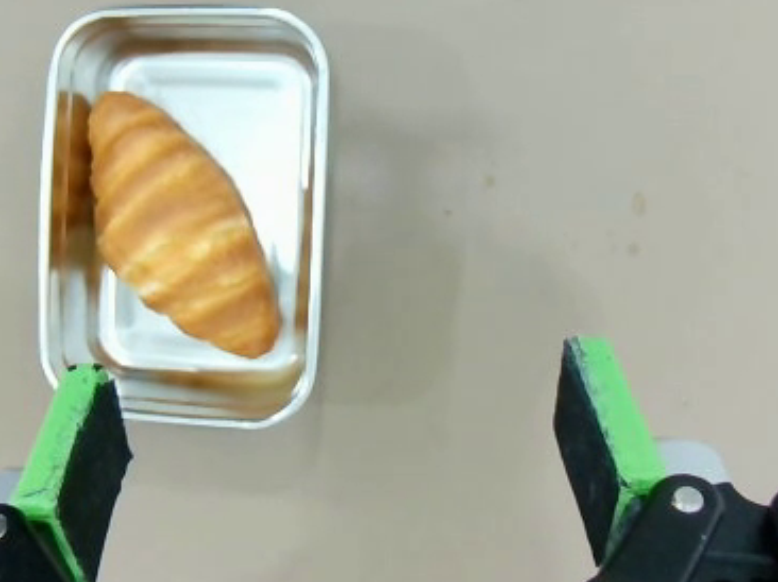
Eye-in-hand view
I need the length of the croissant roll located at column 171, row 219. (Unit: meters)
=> 0.129
